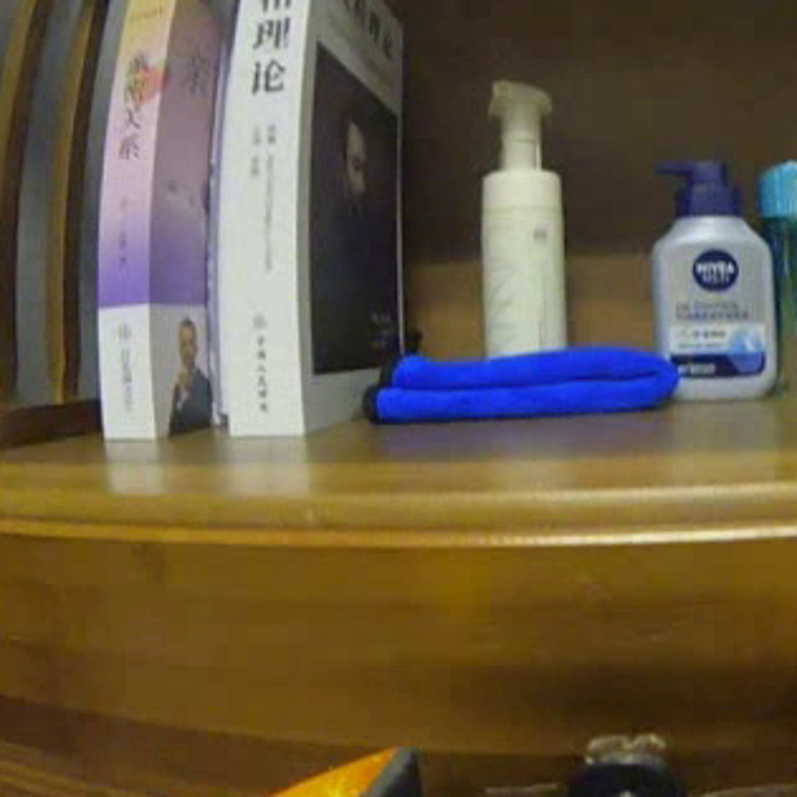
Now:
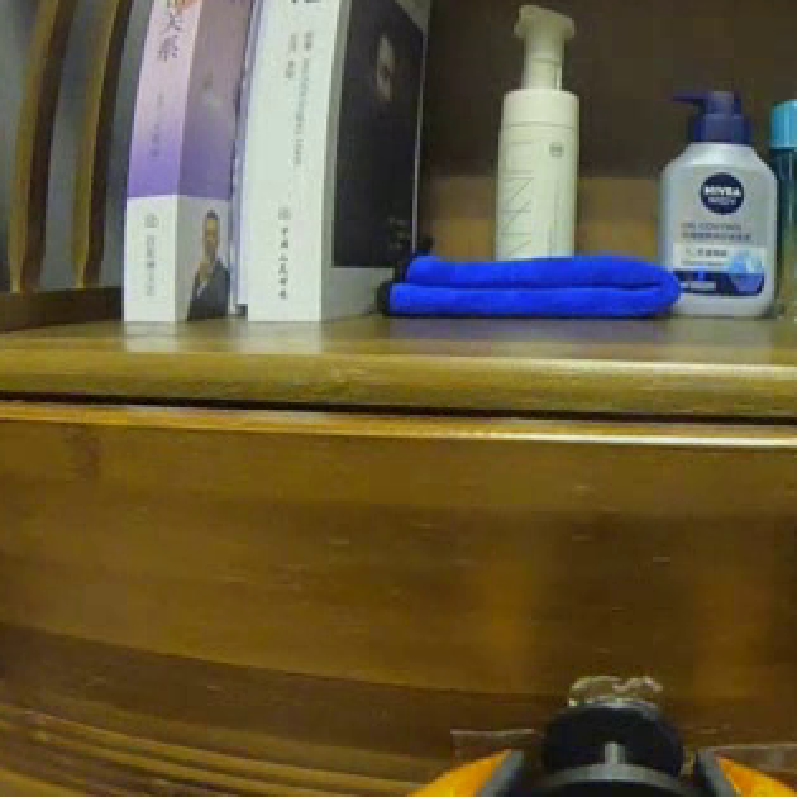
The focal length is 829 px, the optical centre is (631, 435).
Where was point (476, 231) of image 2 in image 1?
[464, 324]
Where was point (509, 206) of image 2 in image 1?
[496, 297]
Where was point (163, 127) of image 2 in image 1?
[129, 232]
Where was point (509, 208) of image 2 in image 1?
[496, 299]
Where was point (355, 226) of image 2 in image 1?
[335, 328]
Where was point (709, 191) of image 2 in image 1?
[702, 268]
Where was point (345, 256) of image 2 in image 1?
[326, 362]
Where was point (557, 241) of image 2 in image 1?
[548, 331]
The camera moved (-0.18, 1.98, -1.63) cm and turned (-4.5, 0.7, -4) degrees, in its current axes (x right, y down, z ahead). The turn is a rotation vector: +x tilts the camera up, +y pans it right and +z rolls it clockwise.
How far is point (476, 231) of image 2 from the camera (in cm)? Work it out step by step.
Match in image 1: (464, 324)
Lens distortion: too large to triangulate
Depth by eye ≈ 52.8 cm
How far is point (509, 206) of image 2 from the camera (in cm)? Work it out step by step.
Match in image 1: (496, 297)
Lens distortion: too large to triangulate
Depth by eye ≈ 41.8 cm
